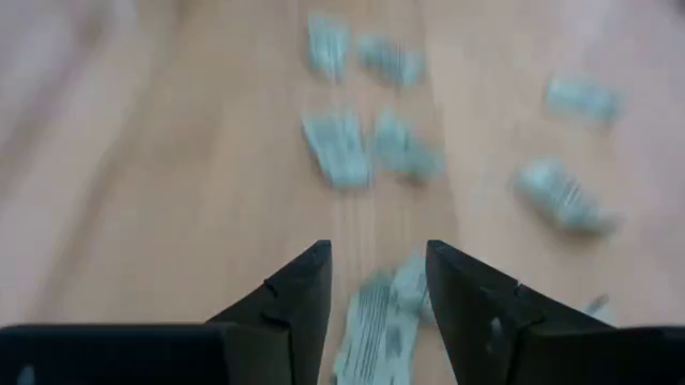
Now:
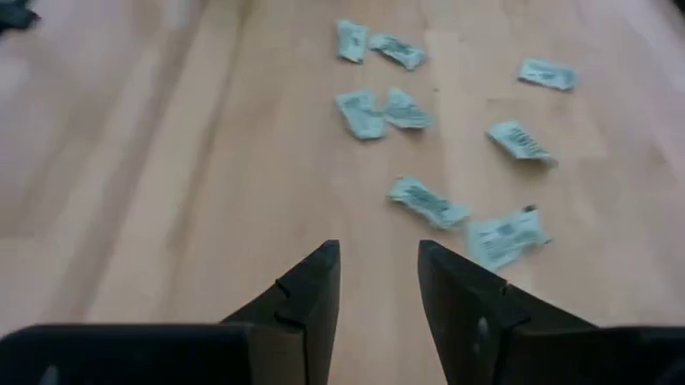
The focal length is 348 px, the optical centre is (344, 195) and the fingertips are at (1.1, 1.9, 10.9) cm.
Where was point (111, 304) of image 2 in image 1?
out of view
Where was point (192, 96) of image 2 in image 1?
[87, 114]
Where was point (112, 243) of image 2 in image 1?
out of view
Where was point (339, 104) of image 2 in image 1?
[308, 133]
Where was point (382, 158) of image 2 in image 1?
[367, 214]
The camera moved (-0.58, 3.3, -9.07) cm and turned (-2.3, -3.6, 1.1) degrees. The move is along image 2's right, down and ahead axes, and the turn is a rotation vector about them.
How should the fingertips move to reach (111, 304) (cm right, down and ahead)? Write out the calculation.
Same point in image 1: out of view, so can't triangulate
Estimated depth ≈ 21.1 cm
Right of the camera ≈ -14.3 cm
Down from the camera ≈ 6.7 cm
From the fingertips = (right, down, depth) - fingertips = (-14.3, 6.7, 21.1) - (1.1, 1.9, 10.9) = (-15.4, 4.8, 10.2) cm
Between the fingers? no
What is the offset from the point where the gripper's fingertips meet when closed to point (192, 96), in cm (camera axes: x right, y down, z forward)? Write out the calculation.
Same point in image 1: (87, 114)
Lens distortion: small
Corrected for the turn = (87, 114) rotated by (2.3, 3.6, -1.1) degrees = (116, 108)
Parallax in x = 116 - 192 = -76 px
Pixels from centre = 116 - 344 = -228 px
Depth = (focal length · move right - pixels from centre · move ahead) / parallax = (348 · (-0.58) - (-228) · (-9.07)) / (-76) = (-201.84 - 2067.96) / (-76) = -2269.8 / (-76) = 29.9 cm
Right of the camera = (x - centre x) · depth / focal length = (192 - 344) · 29.9 / 348 = -13.1 cm
Down from the camera = (y - centre y) · depth / focal length = (96 - 195) · 29.9 / 348 = -8.5 cm
From the fingertips = (right, down, depth) - fingertips = (-13.1, -8.5, 29.9) - (1.1, 1.9, 10.9) = (-14.2, -10.4, 19.0) cm
Between the fingers? no
